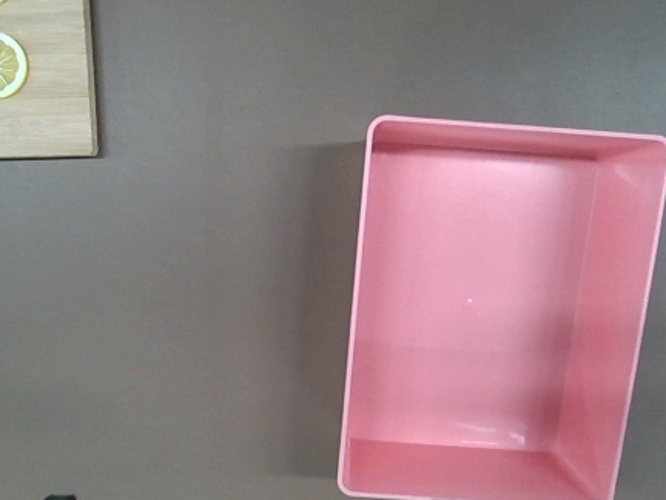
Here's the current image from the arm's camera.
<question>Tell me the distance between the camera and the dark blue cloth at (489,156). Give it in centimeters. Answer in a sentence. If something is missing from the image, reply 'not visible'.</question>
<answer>not visible</answer>
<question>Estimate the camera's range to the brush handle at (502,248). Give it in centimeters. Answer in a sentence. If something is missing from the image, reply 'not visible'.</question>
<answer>not visible</answer>
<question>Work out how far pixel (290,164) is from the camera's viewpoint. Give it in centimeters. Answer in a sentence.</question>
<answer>The depth is 58.0 centimetres.</answer>
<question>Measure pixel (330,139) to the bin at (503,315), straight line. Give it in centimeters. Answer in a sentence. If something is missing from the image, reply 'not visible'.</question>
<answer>The distance is about 24.4 centimetres.</answer>
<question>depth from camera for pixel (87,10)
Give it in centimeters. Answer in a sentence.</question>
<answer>That's 55.2 centimetres.</answer>
